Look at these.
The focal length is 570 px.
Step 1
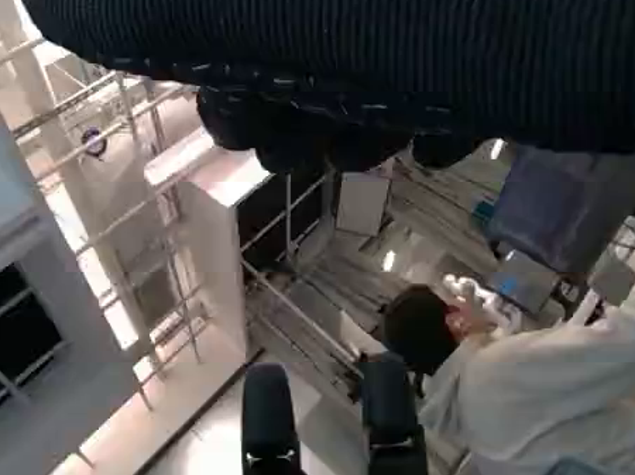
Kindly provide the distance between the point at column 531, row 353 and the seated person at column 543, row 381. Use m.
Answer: 0.05
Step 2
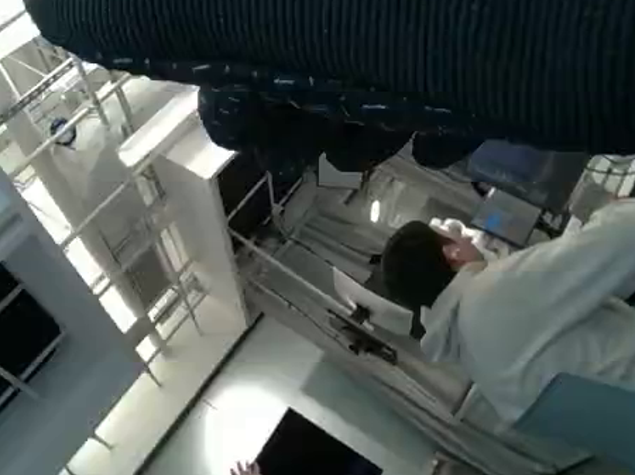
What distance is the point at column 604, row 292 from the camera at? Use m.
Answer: 1.11
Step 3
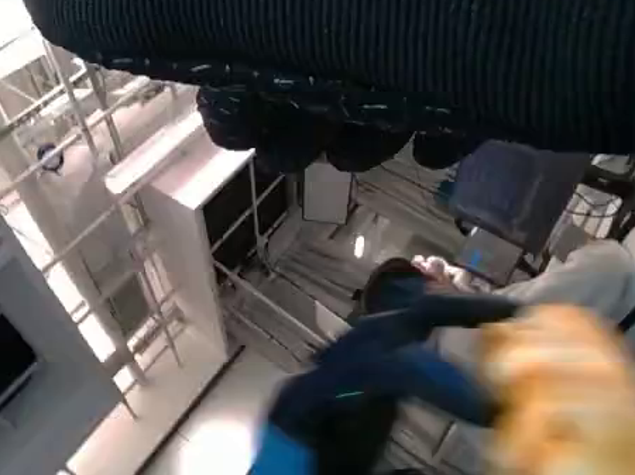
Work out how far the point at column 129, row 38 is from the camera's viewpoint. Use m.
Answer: 0.08
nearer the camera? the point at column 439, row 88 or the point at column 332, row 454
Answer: point at column 439, row 88
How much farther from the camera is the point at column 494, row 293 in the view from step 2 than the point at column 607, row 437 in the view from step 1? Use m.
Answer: 0.17
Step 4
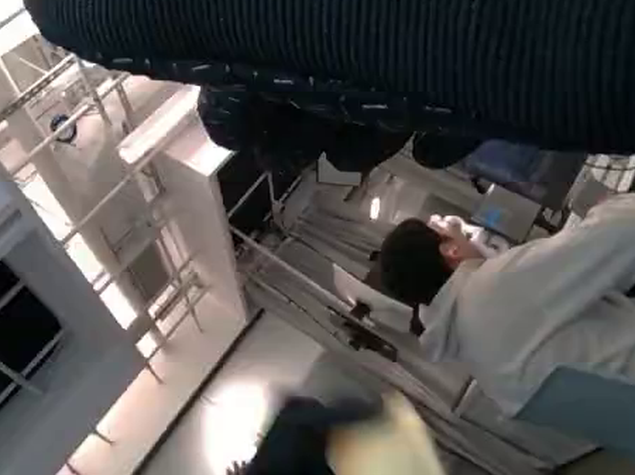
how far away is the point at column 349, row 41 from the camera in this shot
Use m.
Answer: 0.07
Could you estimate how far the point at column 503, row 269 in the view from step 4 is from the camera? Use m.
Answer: 1.19
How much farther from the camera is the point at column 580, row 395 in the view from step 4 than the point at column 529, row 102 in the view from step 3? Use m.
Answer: 1.08
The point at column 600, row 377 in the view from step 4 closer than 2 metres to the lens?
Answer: yes
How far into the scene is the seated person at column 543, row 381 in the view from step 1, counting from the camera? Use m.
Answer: 0.98
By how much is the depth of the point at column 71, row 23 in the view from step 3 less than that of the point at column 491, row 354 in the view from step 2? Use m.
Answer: 1.10
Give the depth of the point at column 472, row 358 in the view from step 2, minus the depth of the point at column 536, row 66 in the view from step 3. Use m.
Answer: 1.17
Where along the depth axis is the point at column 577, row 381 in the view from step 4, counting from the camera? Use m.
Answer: 1.12
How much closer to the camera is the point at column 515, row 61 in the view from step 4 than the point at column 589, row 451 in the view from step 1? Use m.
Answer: 0.94
